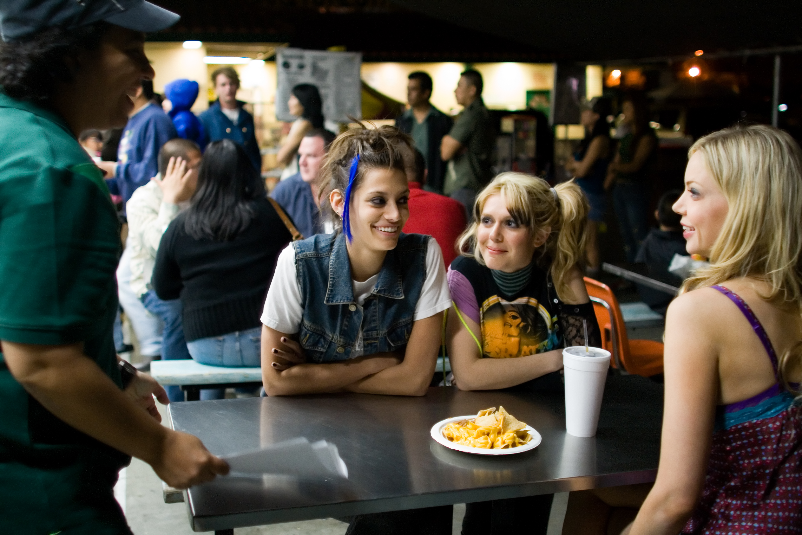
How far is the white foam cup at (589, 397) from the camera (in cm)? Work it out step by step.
Opposite edges: (583, 346), (583, 437)
Actual size ≈ 22.2 cm
Apparent size = 437 - 346 = 91 px
Focal length ≈ 690 px
Depth = focal length × actual size / apparent size = 690 × 22.2 / 91 = 168.3 cm
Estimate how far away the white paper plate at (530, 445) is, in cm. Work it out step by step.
Opposite edges: (431, 428), (539, 443)
Actual size ≈ 25.3 cm
Apparent size = √((539 - 431)² + (443 - 428)²) = 109 px
Depth = focal length × actual size / apparent size = 690 × 25.3 / 109 = 160.2 cm
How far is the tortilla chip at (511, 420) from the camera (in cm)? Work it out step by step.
Opposite edges: (499, 406), (526, 426)
Actual size ≈ 8.1 cm
Apparent size = √((526 - 499)² + (426 - 406)²) = 34 px
Depth = focal length × actual size / apparent size = 690 × 8.1 / 34 = 164.4 cm
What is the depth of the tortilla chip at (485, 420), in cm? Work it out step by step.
Opposite edges: (473, 422), (500, 422)
Actual size ≈ 6.5 cm
Apparent size = 500 - 473 = 27 px
Depth = focal length × actual size / apparent size = 690 × 6.5 / 27 = 166.1 cm
